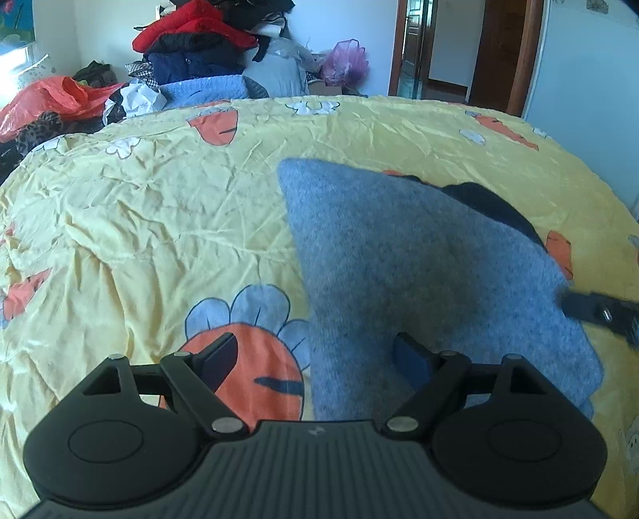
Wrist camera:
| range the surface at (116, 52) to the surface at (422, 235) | 282.6 cm |
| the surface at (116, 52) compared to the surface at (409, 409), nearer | the surface at (409, 409) |
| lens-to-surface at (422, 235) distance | 18.8 cm |
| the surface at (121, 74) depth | 173.6 cm |
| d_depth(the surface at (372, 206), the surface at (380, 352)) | 5.6 cm |
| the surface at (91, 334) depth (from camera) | 18.4 cm |
